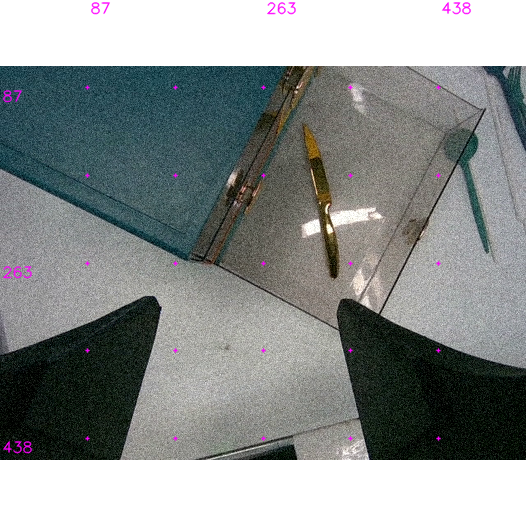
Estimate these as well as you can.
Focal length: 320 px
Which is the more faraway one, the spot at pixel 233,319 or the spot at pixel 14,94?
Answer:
the spot at pixel 233,319
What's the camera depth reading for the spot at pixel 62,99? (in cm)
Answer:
about 20.2 centimetres
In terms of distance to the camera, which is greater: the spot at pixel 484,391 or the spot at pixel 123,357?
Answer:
the spot at pixel 123,357
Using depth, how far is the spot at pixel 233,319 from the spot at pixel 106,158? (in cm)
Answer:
about 28.0 centimetres
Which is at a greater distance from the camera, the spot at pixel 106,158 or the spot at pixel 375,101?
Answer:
the spot at pixel 375,101
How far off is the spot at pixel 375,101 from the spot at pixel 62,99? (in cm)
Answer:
about 40.3 centimetres
